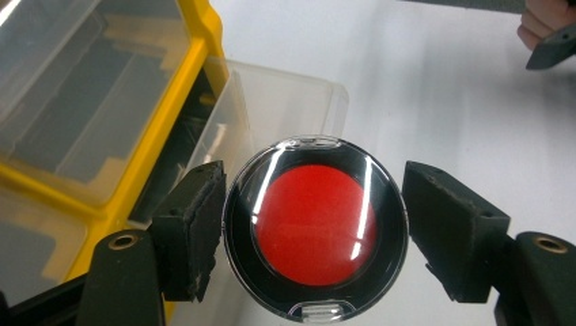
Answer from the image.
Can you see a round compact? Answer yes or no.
Yes.

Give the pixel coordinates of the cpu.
Not in the image.

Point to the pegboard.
Not in the image.

